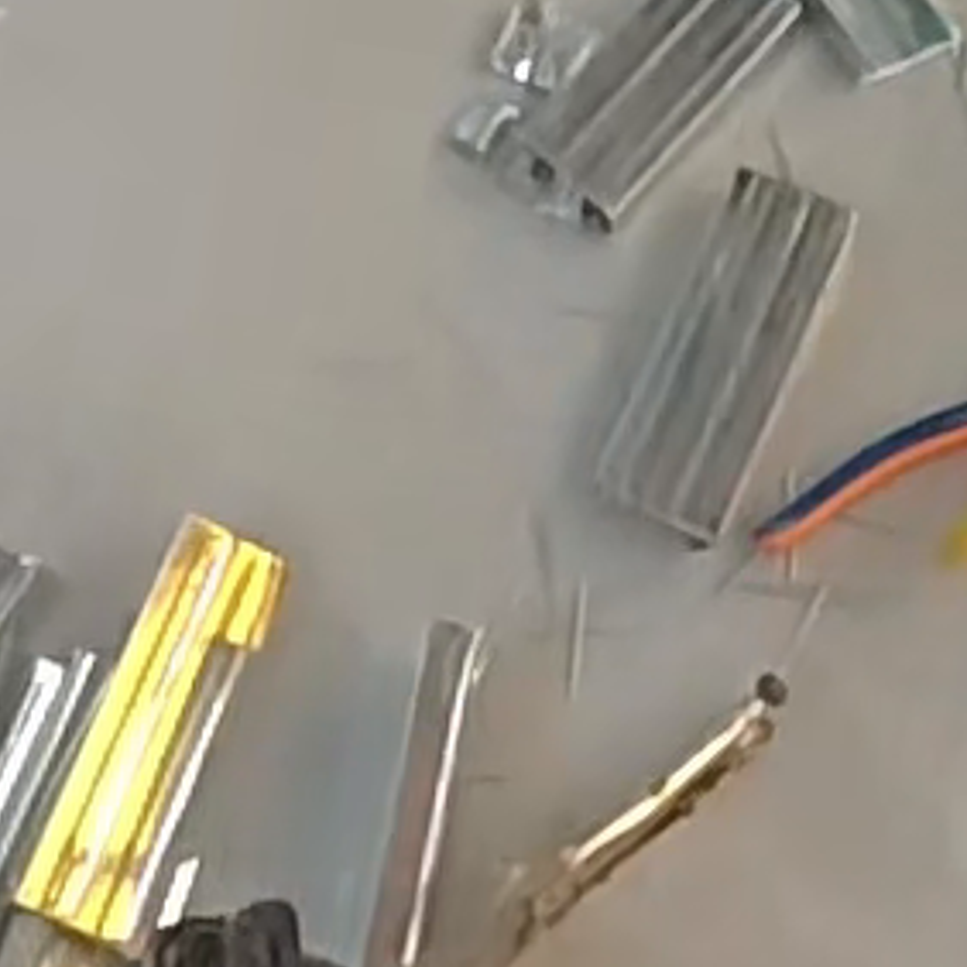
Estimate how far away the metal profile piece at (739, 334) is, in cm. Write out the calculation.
Opposite edges: (800, 184), (646, 522)
Real span ≈ 13.7 cm
Apparent span = √((800 − 646)² + (522 − 184)²) = 371 px
Focal length ≈ 2070 px
Distance = focal length × real span / apparent span = 2070 × 13.7 / 371 = 76.4 cm
